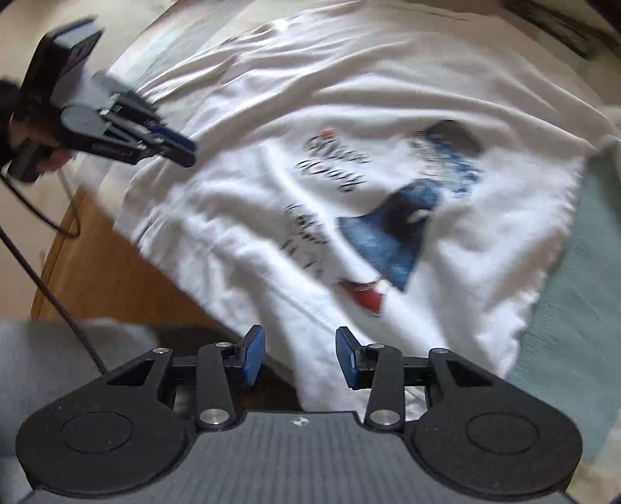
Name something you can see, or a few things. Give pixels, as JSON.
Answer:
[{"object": "black cable", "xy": [37, 280]}]

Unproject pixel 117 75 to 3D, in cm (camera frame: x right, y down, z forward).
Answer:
(-61.6, -64.1, 66.3)

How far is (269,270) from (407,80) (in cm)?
25.0

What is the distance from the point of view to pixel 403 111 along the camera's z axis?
243mm

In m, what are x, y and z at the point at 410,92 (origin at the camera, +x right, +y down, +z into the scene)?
(0.114, -0.181, 0.245)

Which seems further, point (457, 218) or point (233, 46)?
point (233, 46)

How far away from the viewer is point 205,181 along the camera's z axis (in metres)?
0.313

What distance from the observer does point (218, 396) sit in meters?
0.066

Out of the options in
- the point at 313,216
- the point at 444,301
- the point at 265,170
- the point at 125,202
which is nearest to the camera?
the point at 444,301

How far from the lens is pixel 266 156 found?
288mm

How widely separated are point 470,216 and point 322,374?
0.563 feet

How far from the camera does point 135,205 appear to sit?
362 mm

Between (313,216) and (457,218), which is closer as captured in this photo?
(457,218)

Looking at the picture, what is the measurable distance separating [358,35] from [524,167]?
0.288 meters

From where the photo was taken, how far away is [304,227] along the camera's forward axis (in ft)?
0.820

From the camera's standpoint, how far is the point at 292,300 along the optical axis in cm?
23.7

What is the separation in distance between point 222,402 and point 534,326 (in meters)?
0.214

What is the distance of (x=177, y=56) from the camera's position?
0.493m
